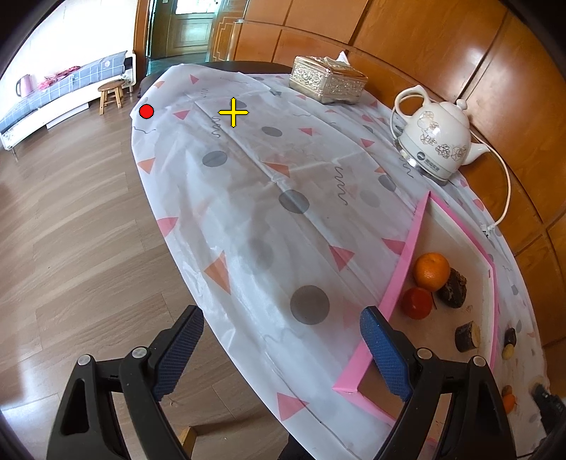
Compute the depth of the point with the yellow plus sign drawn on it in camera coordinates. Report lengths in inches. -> 11.3
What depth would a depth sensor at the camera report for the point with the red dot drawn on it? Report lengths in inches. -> 9.7
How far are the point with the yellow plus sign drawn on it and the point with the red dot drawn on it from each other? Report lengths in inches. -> 5.8
